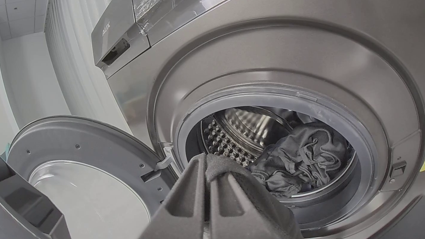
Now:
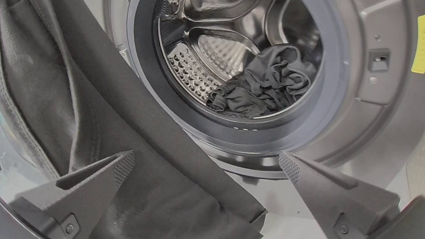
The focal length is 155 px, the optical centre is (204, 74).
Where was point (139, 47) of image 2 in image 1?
[188, 150]
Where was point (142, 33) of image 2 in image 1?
[191, 139]
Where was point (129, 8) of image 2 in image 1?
[183, 125]
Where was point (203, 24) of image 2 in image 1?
hidden
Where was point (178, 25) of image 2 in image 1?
hidden
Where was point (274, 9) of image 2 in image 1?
hidden
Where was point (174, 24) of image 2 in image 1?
hidden
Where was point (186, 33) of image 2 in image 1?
hidden
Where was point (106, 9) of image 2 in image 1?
[151, 113]
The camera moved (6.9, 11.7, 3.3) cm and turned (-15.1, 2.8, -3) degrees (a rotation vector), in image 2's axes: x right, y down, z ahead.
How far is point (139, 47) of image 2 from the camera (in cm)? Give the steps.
Same point in image 1: (188, 150)
Lens distortion: too large to triangulate
Depth by eye ≈ 27.1 cm
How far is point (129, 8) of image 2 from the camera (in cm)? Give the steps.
Same point in image 1: (183, 125)
Lens distortion: too large to triangulate
Depth by eye ≈ 21.7 cm
